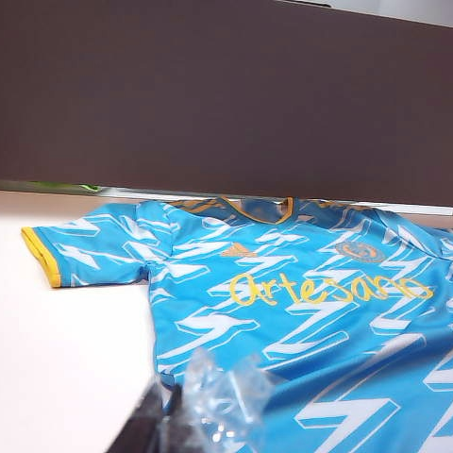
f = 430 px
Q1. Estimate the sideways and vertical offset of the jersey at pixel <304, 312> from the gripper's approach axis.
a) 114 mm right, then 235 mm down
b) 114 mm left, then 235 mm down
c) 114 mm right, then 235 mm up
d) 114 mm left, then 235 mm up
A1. a

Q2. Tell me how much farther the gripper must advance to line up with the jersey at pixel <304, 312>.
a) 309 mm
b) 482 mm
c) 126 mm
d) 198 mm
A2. a

